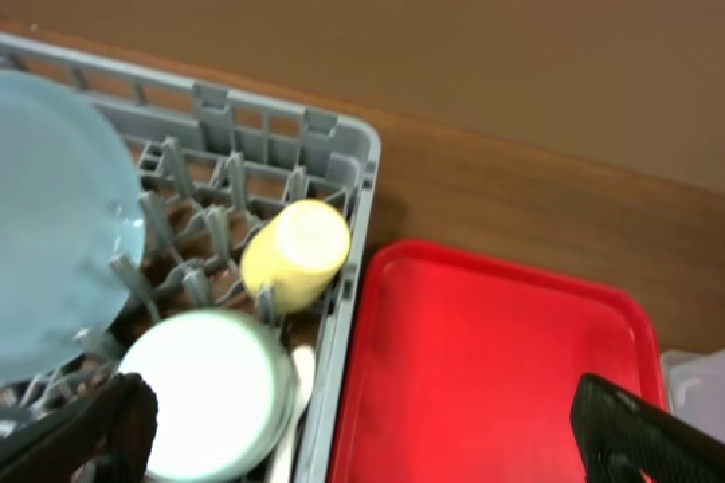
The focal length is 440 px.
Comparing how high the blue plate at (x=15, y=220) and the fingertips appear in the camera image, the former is higher.
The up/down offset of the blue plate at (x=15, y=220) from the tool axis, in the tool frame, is 3.6 cm down.
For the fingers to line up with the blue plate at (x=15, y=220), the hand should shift 22.2 cm left.
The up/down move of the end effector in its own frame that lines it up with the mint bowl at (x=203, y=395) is 12.7 cm down.
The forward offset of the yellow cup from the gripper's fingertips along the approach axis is 19.9 cm.
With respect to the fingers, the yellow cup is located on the left.
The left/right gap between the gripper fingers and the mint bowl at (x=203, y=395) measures 9.8 cm left.
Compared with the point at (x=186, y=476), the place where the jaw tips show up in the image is higher.
